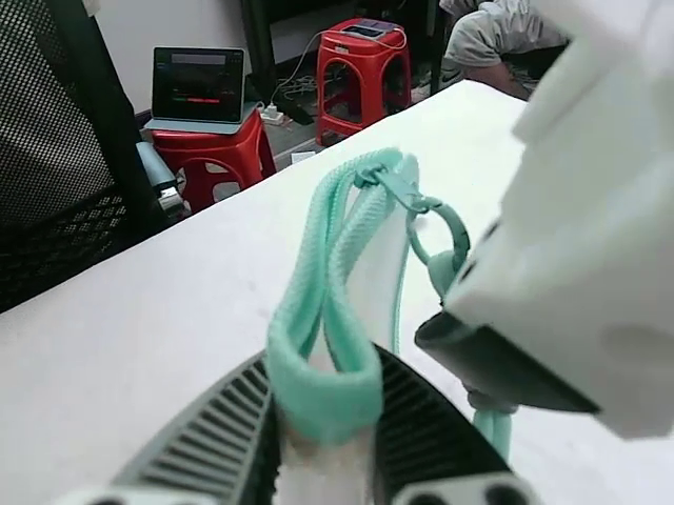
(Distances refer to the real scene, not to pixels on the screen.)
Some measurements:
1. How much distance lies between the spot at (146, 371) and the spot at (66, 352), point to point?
2.8 inches
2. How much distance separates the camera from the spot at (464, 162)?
21.7 inches
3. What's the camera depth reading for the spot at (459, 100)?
26.5 inches
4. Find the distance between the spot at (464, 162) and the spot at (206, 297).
13.1 inches
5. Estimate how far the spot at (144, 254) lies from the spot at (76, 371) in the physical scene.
5.1 inches
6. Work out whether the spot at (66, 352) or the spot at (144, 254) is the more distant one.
the spot at (144, 254)
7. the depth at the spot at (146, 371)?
13.7 inches
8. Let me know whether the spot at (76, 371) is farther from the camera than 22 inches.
no
